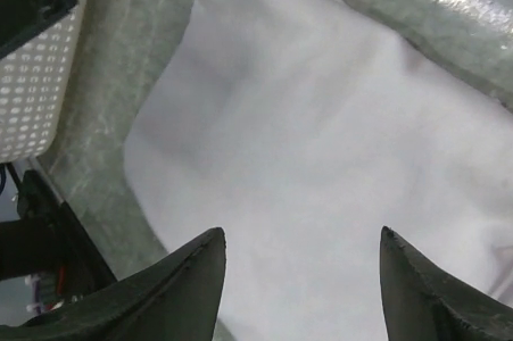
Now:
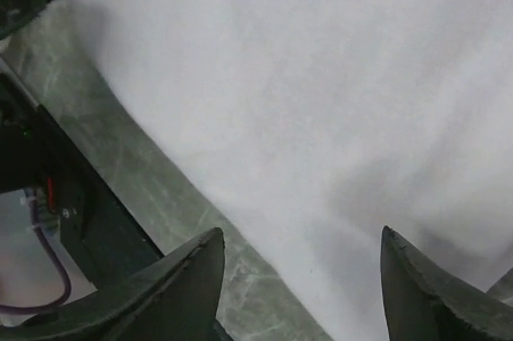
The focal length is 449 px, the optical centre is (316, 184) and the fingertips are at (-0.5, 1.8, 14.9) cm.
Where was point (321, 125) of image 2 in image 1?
[303, 273]
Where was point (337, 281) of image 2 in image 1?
out of view
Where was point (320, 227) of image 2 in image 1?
out of view
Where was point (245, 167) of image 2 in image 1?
[245, 293]
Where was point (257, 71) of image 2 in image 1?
[261, 227]
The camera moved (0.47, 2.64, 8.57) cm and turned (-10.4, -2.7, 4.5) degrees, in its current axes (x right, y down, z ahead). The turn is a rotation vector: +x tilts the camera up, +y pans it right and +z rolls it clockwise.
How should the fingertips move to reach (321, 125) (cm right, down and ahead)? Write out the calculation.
Same point in image 1: (303, 273)
Lens distortion: small
Corrected for the turn = (303, 273) rotated by (10.4, 2.7, -4.5) degrees = (328, 190)
Parallax in y = 190 − 125 = 65 px
Pixels from centre = 190 − 184 = 6 px
Depth = (focal length × move down − pixels from centre × move ahead) ÷ parallax = (449 × 2.64 − 6 × 8.57) ÷ 65 = (1185.36 − 51.42) ÷ 65 = 1133.94 ÷ 65 = 17.4 cm
Right of the camera = (x − centre x) × depth ÷ focal length = (321 − 316) × 17.4 ÷ 449 = 0.2 cm
Down from the camera = (y − centre y) × depth ÷ focal length = (125 − 184) × 17.4 ÷ 449 = -2.3 cm
Offset = (right, down, depth) − fingertips = (0.2, -2.3, 17.4) − (-0.5, 1.8, 14.9) = (0.7, -4.1, 2.5) cm
If I closed now, would that point be between the fingertips? no
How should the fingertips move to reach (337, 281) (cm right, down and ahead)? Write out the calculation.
Same point in image 1: out of view, so can't triangulate
Depth by eye ≈ 17.7 cm
Right of the camera = (x − centre x) × depth ÷ focal length = (337 − 316) × 17.7 ÷ 449 = 0.8 cm
Down from the camera = (y − centre y) × depth ÷ focal length = (281 − 184) × 17.7 ÷ 449 = 3.8 cm
Offset = (right, down, depth) − fingertips = (0.8, 3.8, 17.7) − (-0.5, 1.8, 14.9) = (1.3, 2.0, 2.8) cm
If I closed now, would that point be between the fingertips? no
